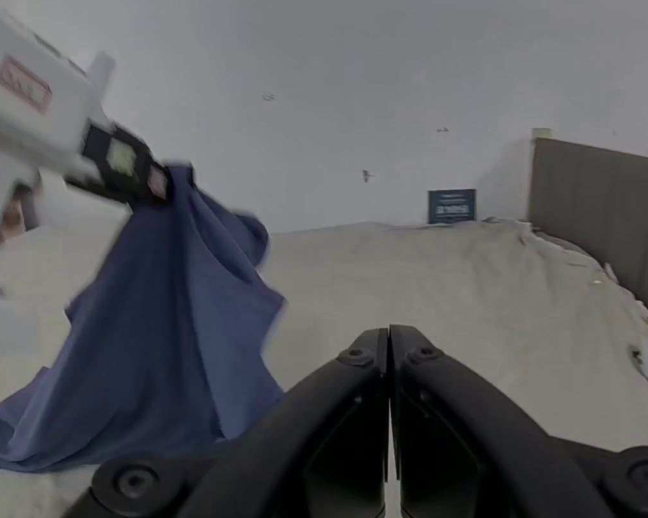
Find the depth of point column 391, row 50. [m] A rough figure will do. roughly 1.05 meters
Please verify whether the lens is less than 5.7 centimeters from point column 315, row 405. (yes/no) no
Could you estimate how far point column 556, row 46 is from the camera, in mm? roughly 952 millimeters
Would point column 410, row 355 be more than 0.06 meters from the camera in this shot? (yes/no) yes
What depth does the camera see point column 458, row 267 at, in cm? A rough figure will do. roughly 84 centimeters
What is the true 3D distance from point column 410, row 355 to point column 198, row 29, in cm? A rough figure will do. roughly 138 centimeters
